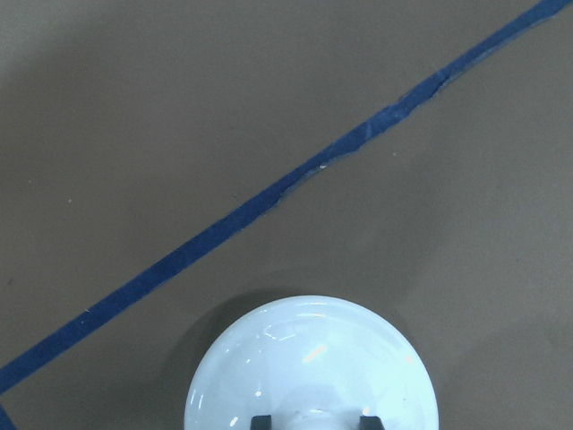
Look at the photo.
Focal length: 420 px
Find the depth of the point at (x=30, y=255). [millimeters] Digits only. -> 188
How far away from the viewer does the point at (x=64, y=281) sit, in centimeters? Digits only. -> 18.7
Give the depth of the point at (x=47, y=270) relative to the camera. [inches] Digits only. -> 7.4
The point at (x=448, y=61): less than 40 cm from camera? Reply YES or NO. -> YES
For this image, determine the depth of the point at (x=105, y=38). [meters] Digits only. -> 0.194
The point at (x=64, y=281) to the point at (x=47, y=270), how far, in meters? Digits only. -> 0.009
